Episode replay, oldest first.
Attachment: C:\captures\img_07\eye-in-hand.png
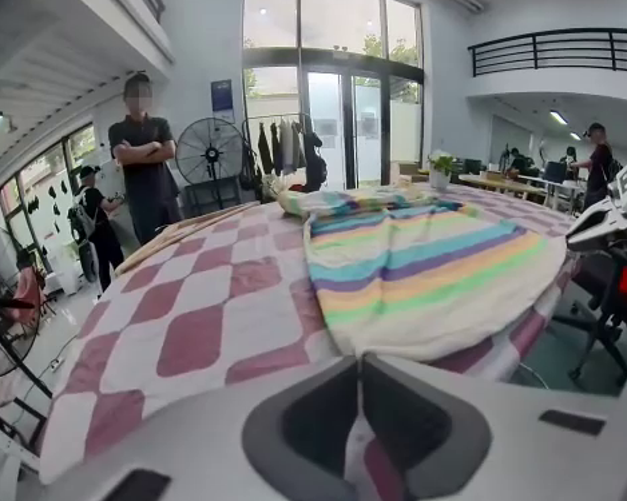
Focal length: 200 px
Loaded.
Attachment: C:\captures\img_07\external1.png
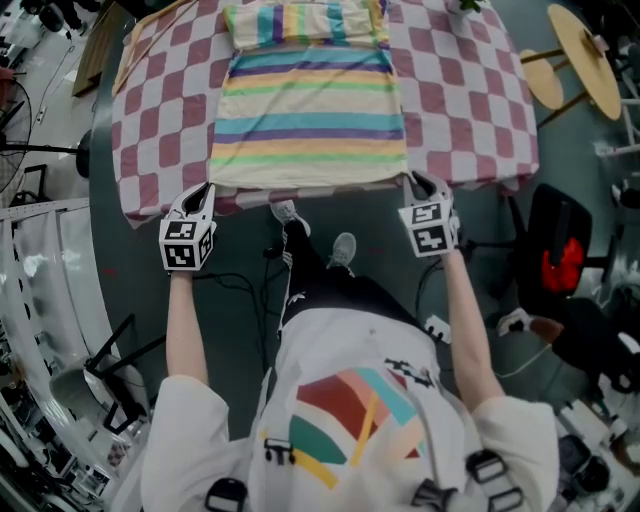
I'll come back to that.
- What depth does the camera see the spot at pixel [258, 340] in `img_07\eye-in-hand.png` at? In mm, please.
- Its depth is about 162 millimetres.
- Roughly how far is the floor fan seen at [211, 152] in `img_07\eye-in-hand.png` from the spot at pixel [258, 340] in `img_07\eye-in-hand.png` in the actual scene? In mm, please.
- Around 2519 millimetres, point to point.
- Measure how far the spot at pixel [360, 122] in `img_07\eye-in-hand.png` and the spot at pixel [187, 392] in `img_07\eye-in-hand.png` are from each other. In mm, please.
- 4261 millimetres
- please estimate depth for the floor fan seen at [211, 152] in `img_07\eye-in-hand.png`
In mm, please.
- Looks like 2107 millimetres.
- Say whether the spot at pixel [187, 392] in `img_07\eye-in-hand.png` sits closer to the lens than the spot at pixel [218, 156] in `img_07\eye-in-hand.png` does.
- Yes
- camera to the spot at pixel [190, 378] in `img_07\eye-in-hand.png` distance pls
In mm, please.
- Its depth is about 134 millimetres.
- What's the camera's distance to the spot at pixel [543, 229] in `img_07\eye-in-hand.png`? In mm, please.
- 267 millimetres or so.
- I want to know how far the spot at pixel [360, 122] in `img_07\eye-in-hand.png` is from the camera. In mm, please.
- Approximately 3410 millimetres.
